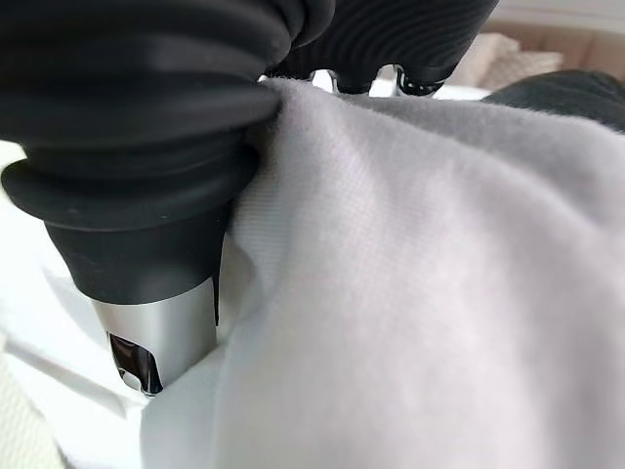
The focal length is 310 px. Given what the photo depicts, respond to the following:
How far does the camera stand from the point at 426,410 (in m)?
0.072

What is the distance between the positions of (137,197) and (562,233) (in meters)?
0.103

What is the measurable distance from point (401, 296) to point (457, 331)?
0.016 meters

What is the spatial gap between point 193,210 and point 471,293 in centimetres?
7.2

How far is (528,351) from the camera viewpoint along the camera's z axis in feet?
0.261

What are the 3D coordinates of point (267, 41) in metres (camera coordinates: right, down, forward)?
(-0.006, -0.043, 0.063)

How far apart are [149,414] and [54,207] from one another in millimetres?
68

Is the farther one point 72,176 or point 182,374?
point 182,374

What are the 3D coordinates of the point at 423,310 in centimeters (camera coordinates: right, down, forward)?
(3.1, 1.5, 7.7)

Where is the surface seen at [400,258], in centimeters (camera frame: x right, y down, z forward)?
(2.6, 0.2, 7.8)

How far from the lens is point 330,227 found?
0.077 m

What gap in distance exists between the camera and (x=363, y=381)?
0.073 meters

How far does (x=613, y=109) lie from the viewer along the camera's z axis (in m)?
0.141

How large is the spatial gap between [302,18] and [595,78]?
0.212m

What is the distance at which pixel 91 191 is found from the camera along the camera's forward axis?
0.065 metres

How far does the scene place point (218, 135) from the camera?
69 millimetres

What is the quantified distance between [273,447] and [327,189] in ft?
0.220

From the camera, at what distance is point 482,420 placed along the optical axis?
7.4cm

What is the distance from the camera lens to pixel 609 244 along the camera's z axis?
0.252 ft
